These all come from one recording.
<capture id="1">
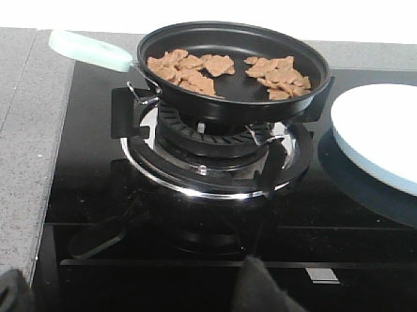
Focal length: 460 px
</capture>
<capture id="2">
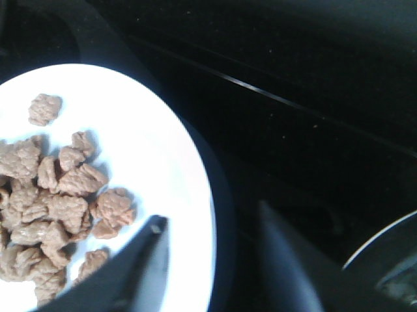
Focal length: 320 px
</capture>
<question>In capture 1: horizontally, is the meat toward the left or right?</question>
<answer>right</answer>
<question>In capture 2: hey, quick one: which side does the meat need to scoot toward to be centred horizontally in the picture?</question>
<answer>right</answer>
